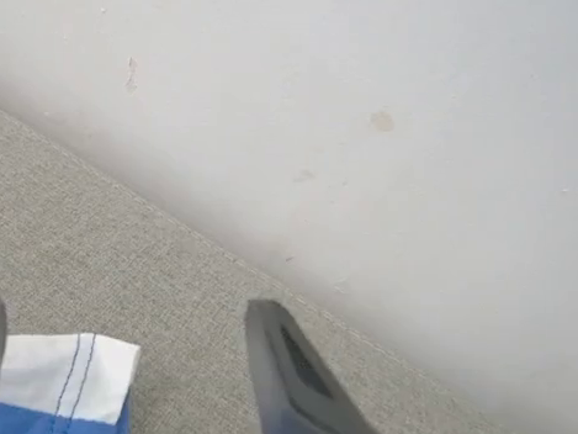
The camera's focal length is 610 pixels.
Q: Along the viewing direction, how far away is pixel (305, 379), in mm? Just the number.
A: 95
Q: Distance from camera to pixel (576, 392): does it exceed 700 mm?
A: No.
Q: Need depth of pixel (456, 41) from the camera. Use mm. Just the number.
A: 254
